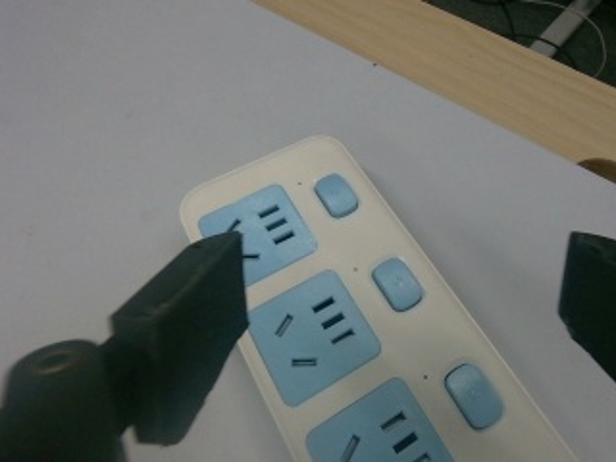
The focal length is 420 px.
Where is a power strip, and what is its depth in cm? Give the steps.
Pixel: (389, 385)
Opposite edges: (269, 409), (443, 280)
Span in the image = √((443 - 269)² + (409 - 280)²) = 217 px
Real span ≈ 6.9 cm
Depth = focal length × real span / span in the image = 420 × 6.9 / 217 = 13.4 cm
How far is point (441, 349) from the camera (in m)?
0.13
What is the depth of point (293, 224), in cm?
15.4
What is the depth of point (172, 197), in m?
0.19
